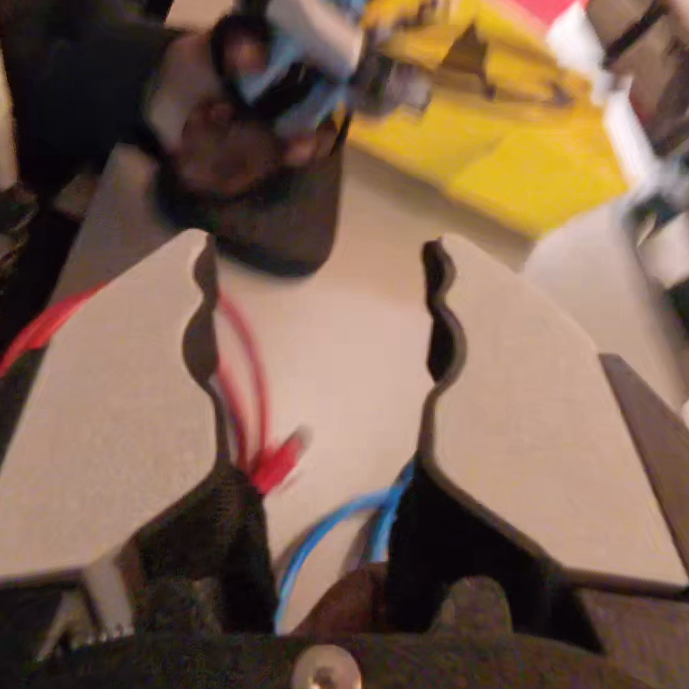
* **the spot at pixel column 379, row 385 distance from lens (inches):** 15
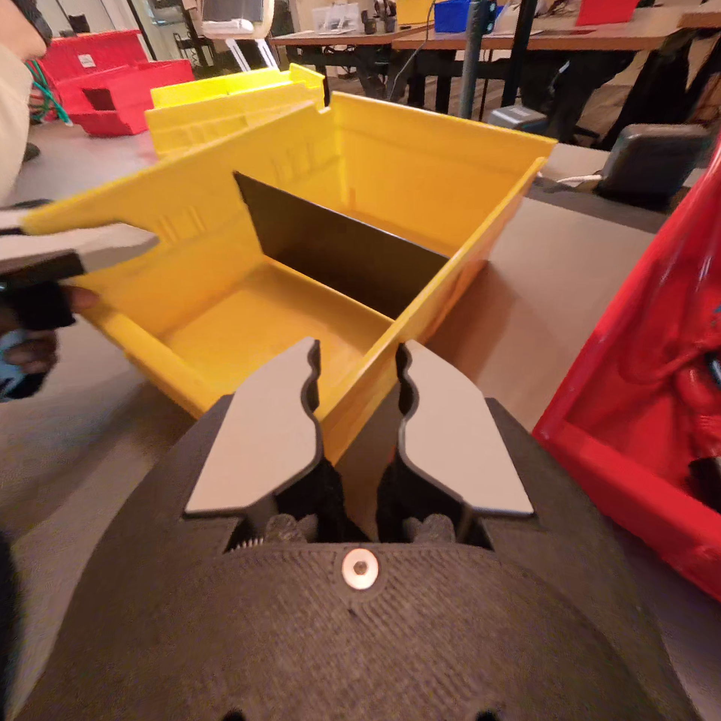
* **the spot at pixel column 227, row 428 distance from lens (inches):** 3
